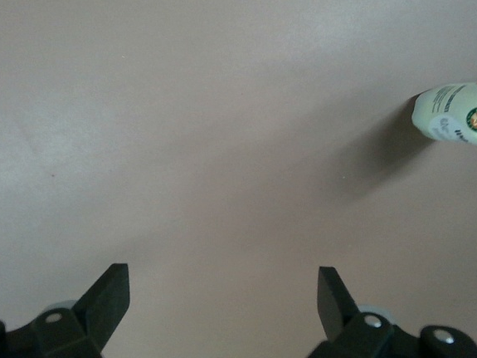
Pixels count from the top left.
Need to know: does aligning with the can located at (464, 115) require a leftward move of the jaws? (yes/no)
No.
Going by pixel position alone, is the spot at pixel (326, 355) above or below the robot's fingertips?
Below.
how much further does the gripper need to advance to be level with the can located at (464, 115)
Approximately 20.3 cm.
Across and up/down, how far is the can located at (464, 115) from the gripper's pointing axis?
Right 25.8 cm, then up 9.7 cm.
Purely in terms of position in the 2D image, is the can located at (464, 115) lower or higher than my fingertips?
Higher.
